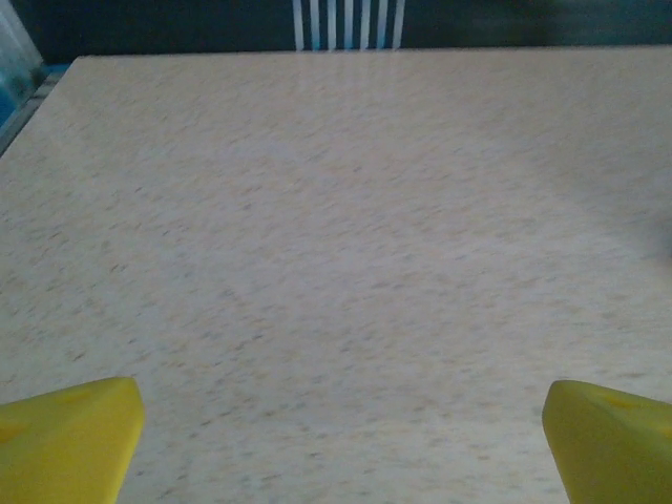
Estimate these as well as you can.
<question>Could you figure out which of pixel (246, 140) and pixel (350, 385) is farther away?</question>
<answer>Pixel (246, 140)</answer>
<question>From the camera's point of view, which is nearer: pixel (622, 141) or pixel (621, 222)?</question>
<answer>Pixel (621, 222)</answer>
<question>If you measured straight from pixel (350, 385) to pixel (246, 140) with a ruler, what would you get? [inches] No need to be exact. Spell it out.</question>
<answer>Nine inches</answer>
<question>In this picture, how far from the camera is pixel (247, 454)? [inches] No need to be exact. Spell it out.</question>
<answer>Eight inches</answer>
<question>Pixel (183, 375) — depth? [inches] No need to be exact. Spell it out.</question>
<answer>Nine inches</answer>
